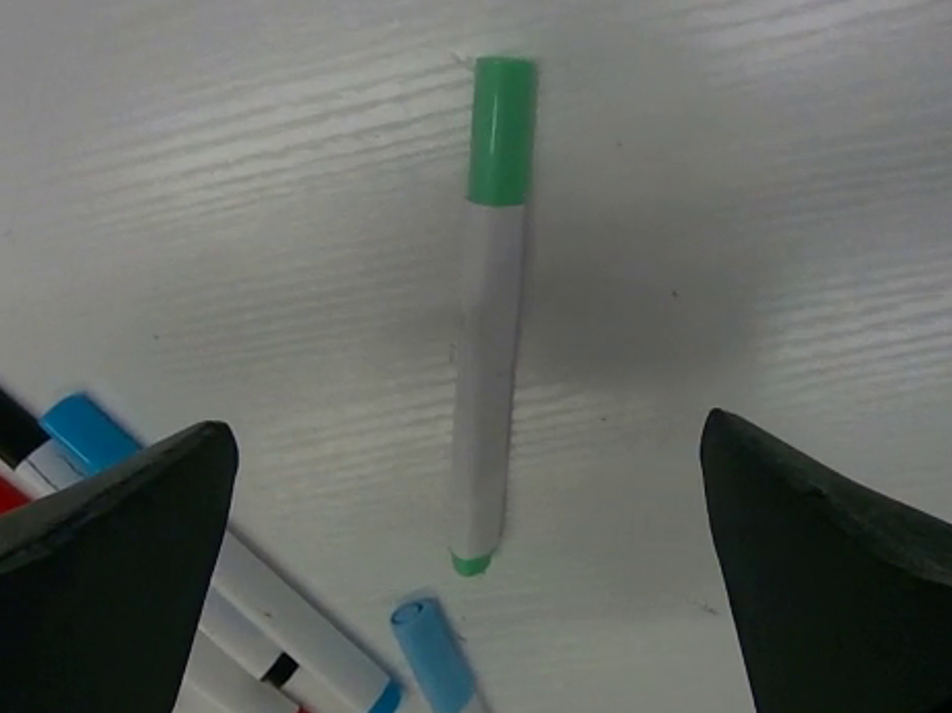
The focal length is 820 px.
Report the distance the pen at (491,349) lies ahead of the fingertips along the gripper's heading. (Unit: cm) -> About 3.9 centimeters along the axis.
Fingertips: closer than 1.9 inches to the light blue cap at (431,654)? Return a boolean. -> false
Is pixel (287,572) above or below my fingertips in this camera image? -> In the camera image, pixel (287,572) is below the fingertips.
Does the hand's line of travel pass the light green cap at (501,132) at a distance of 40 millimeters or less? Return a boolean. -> true
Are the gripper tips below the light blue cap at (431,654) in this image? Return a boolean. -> False.
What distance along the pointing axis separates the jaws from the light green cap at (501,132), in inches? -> Approx. 2.5 inches.
